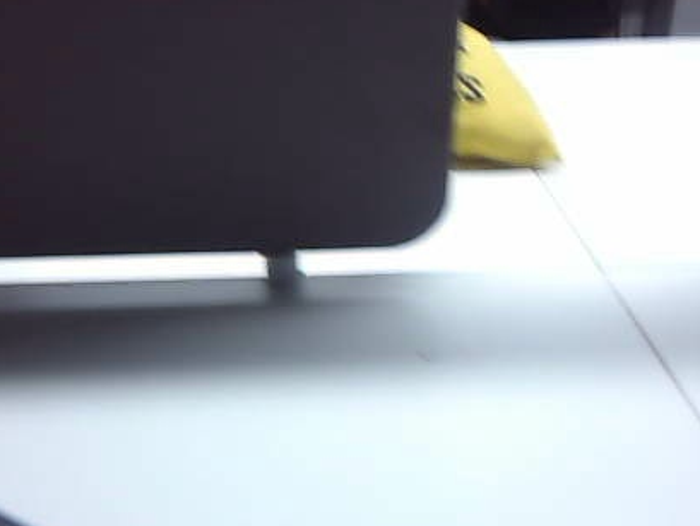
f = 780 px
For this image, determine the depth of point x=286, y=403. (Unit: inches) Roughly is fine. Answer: ~15 inches
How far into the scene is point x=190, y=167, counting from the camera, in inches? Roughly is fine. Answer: ~17 inches
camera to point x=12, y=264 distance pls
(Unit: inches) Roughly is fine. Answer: ~21 inches
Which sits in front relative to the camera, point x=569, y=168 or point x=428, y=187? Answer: point x=428, y=187
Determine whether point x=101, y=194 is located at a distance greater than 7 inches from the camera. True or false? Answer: true
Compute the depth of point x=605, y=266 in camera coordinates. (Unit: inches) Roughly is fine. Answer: ~20 inches
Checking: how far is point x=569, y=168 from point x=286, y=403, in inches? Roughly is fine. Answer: ~15 inches
